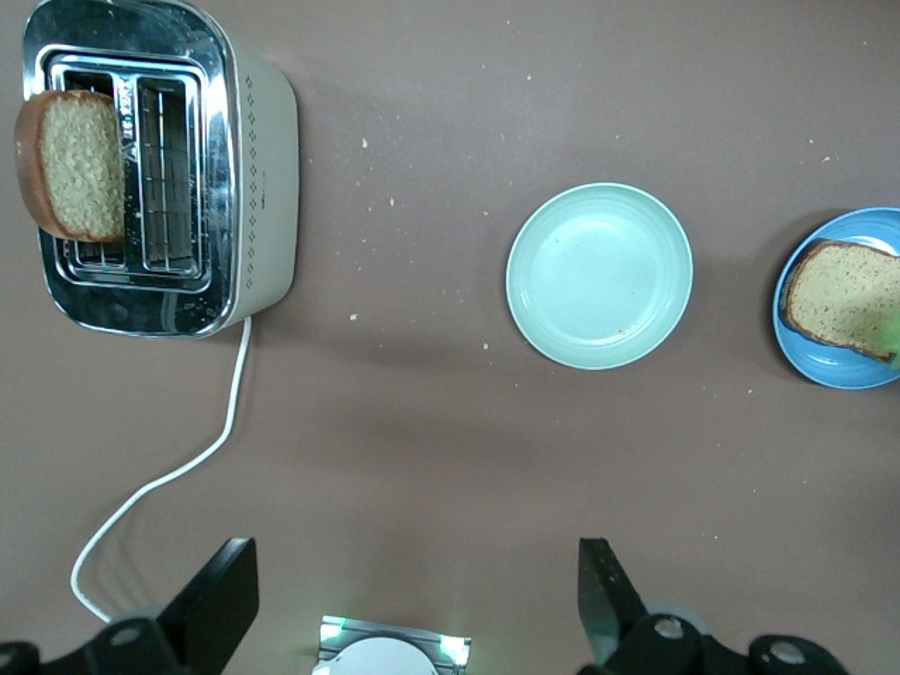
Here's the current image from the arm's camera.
<question>If this photo were printed on thin paper, held up to a light and viewed from the back, on which side would the toaster be: left or right?
1. right 2. left</question>
<answer>1.</answer>
<question>Would a small leftward step of the gripper, as seen by the wrist camera, shrink its side-to-side gap to the toaster?
1. yes 2. no</question>
<answer>1.</answer>
